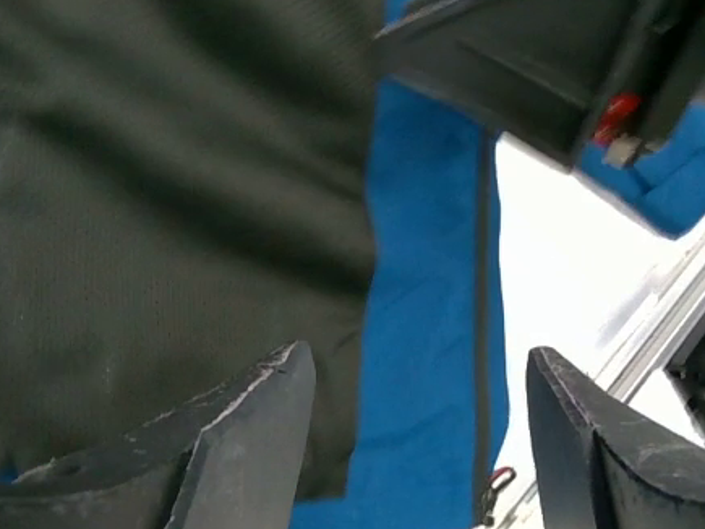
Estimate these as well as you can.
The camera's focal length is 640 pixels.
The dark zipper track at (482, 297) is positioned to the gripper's right.
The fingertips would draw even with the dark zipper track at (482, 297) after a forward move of 4.5 in.
